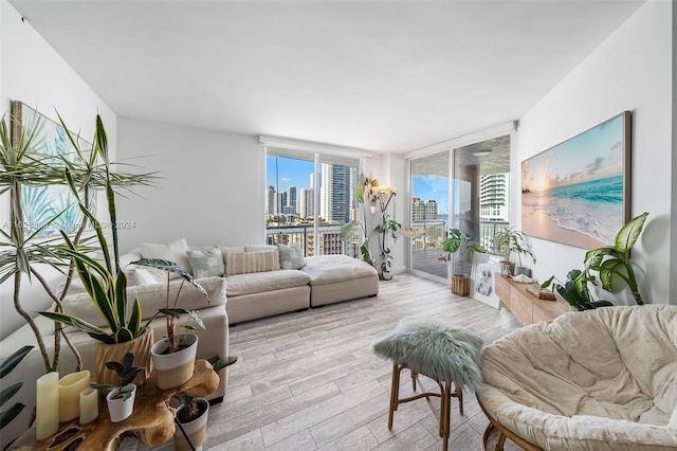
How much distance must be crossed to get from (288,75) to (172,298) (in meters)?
2.02

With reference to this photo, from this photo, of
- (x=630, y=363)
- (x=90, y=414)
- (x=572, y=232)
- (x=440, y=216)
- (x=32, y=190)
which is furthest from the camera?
(x=440, y=216)

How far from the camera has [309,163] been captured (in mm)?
4430

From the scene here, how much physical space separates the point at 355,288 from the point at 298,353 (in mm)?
1466

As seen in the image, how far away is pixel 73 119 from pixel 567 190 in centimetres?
439

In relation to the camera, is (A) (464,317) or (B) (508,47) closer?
(B) (508,47)

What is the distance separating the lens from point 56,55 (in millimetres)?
1846

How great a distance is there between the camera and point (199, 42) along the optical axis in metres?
1.74

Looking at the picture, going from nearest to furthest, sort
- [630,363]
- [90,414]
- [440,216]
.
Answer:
[90,414]
[630,363]
[440,216]

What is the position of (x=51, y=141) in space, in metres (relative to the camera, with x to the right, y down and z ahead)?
(-2.09, -0.61, 1.74)

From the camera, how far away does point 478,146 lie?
12.2 feet

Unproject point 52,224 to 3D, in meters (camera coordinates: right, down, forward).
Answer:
(-2.11, 0.00, 1.76)

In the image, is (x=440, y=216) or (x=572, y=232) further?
(x=440, y=216)

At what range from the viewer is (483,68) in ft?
6.66

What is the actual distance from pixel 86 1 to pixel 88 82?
3.95 feet

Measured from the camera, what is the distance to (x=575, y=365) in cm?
131

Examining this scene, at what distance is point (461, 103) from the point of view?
2.68 meters

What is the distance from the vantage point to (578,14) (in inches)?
59.0

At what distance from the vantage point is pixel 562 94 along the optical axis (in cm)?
223

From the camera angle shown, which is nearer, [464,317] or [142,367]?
[142,367]

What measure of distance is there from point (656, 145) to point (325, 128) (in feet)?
10.1

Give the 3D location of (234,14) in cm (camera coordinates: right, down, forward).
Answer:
(-65, -132, 150)

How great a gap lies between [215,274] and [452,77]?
132 inches
